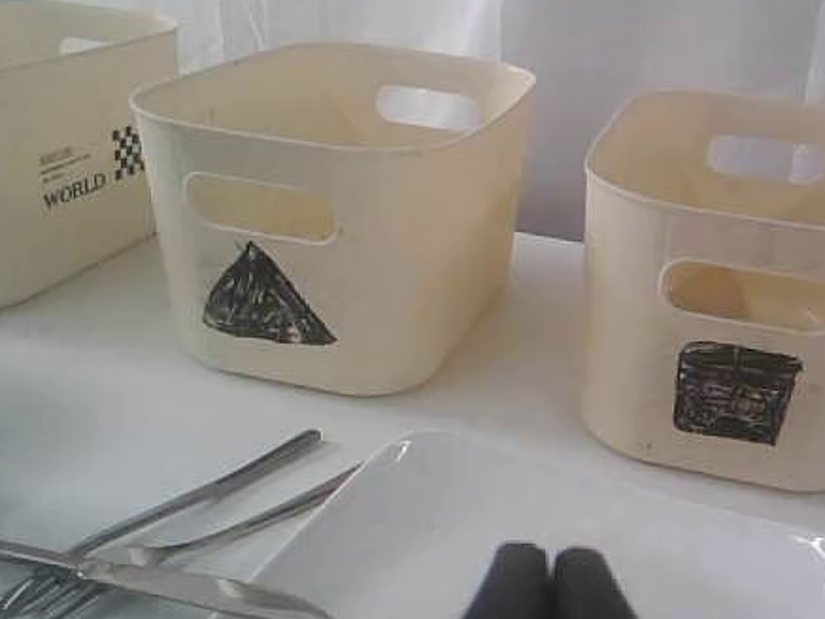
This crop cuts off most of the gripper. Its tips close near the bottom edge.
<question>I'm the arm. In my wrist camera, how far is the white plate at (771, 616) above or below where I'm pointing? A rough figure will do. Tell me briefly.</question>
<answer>It's 15 cm down.</answer>
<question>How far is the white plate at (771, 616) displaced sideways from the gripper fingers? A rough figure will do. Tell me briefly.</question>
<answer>9 cm to the right or so.</answer>
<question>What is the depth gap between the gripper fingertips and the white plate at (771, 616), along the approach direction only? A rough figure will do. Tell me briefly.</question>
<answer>21 cm in the pointing direction.</answer>
